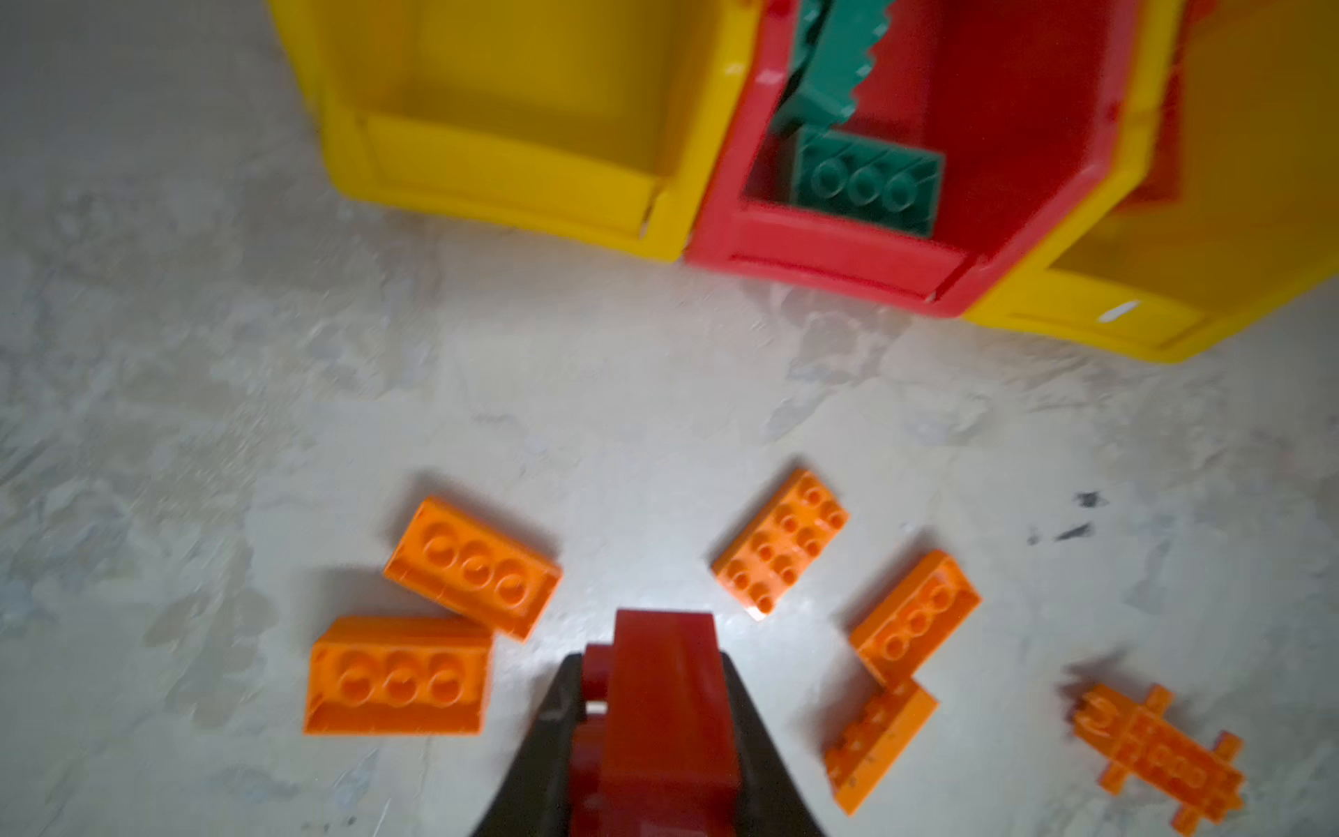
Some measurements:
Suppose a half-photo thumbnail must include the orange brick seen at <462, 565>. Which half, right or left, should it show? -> Left.
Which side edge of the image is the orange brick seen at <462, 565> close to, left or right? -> Left.
